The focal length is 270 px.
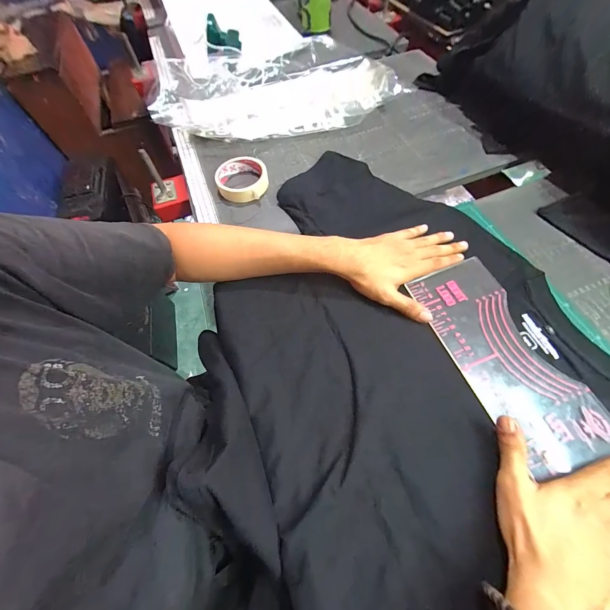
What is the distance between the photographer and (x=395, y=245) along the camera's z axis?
37.9 centimetres

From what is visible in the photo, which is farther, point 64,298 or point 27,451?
point 64,298

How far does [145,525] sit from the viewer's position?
22.2 cm

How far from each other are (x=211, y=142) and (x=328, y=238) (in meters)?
0.38

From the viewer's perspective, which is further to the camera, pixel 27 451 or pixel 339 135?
pixel 339 135

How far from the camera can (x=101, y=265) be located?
11.39 inches

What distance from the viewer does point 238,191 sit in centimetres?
46.8

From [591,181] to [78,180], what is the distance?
164.7 cm

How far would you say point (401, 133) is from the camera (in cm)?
53.2

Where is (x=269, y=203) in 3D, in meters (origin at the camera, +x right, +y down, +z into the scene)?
(-0.062, -0.175, 0.467)

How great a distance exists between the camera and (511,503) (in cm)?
24.6

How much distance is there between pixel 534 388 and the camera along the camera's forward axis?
1.020ft

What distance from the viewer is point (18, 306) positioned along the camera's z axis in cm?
20.8

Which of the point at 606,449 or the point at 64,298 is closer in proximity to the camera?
the point at 64,298

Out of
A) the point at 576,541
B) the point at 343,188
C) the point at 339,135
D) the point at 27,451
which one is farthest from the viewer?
the point at 339,135

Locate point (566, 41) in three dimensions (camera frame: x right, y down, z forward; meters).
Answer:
(0.386, -0.388, 0.402)

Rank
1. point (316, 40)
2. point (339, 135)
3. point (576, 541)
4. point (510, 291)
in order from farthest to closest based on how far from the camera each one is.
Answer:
point (316, 40)
point (339, 135)
point (510, 291)
point (576, 541)

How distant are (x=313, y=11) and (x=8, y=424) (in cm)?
100.8

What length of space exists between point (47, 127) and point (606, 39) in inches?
72.53

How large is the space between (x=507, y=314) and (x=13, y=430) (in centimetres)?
48.9

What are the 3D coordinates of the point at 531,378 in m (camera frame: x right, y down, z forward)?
(0.263, 0.086, 0.316)

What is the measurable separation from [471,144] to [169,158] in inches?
57.79

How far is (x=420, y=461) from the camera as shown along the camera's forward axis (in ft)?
0.93
